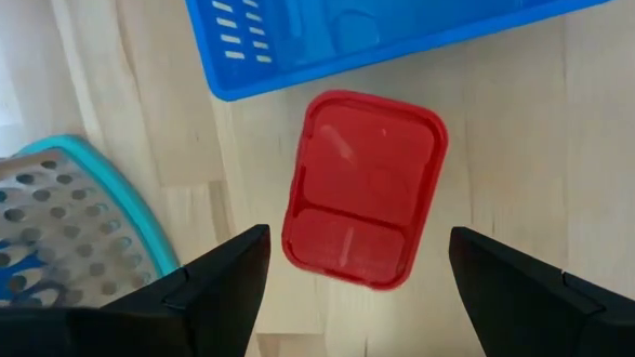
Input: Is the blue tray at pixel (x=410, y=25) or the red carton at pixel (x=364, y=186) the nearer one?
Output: red carton
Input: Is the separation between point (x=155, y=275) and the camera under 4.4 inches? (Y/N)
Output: N.
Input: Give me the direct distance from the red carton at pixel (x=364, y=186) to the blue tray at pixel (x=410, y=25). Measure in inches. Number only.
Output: 4.2
